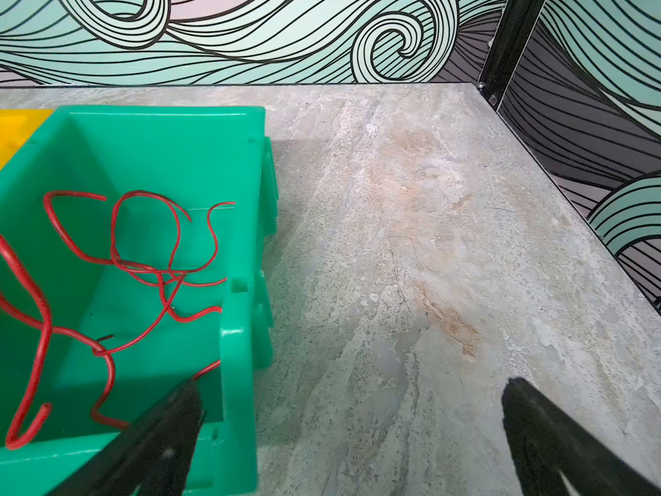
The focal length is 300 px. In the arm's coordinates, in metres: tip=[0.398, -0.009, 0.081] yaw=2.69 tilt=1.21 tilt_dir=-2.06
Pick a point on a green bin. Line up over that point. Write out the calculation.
Green bin: at (191, 154)
Spot straight below the gripper: (333, 443)
Offset right in the picture: about -0.100 m
Offset up in the picture: about 0.143 m
Picture right, in the arm's axes = (cos(yaw), sin(yaw)) = (cos(2.69), sin(2.69)) = (-0.900, 0.436)
Picture up, in the arm's axes = (-sin(yaw), cos(yaw)) = (-0.436, -0.900)
Move = offset right * picture right + offset up * picture up = -0.100 * (-0.900, 0.436) + 0.143 * (-0.436, -0.900) = (0.028, -0.172) m
New position = tip + move = (0.398, -0.009) + (0.028, -0.172) = (0.426, -0.181) m
Distance to move = sqrt(0.028^2 + (-0.172)^2) = 0.174 m
Lined up before the move (within 0.02 m)? 0.174 >= 0.02, so no
